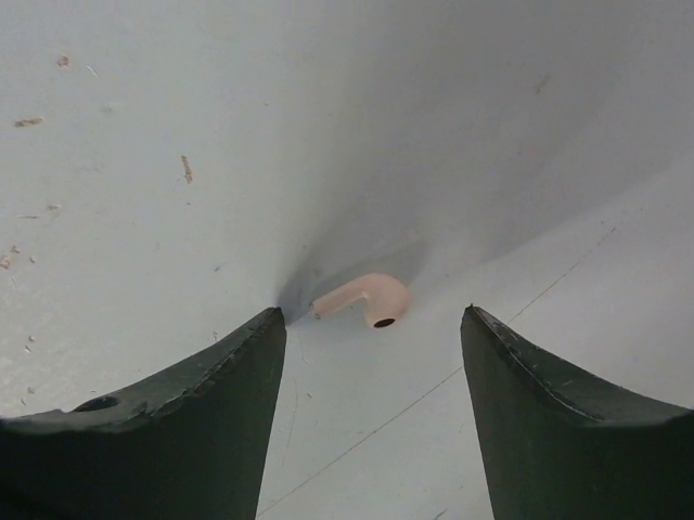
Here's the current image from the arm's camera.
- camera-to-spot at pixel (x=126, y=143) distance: 4.9 inches
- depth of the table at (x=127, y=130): 4.8 inches
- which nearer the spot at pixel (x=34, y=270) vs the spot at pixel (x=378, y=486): The spot at pixel (x=34, y=270)
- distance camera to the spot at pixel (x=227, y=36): 4.7 inches
